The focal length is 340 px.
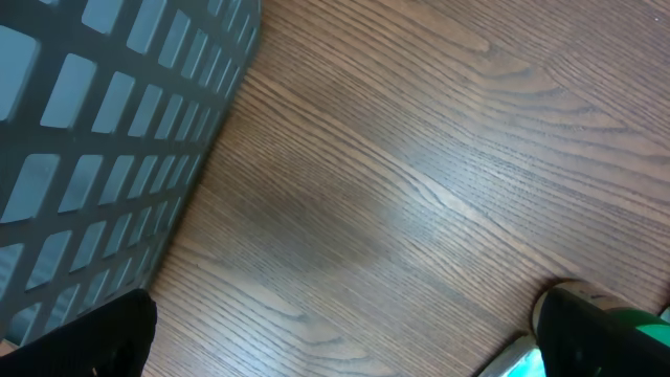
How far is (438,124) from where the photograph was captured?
11.37 inches

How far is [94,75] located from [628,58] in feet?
1.20

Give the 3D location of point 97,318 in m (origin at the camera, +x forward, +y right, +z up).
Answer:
(0.074, -0.052, -0.028)

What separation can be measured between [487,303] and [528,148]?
137 millimetres

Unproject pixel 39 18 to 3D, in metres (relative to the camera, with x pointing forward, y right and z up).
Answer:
(0.093, -0.081, 0.047)

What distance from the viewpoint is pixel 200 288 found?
1.027ft

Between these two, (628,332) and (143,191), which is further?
(143,191)

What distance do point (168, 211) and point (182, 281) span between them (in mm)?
95

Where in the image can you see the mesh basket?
(94, 125)

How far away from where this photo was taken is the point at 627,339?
0.214 ft

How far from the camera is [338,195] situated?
29.9 cm

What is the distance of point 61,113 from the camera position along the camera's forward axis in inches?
4.47

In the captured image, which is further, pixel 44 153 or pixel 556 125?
pixel 556 125

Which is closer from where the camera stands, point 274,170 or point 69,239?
point 69,239

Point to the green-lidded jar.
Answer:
(659, 333)

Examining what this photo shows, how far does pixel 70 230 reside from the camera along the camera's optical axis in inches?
5.78

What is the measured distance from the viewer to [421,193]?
0.29 m

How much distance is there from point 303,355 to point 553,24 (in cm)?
35.7

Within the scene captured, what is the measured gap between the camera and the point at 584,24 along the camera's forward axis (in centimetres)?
27.6
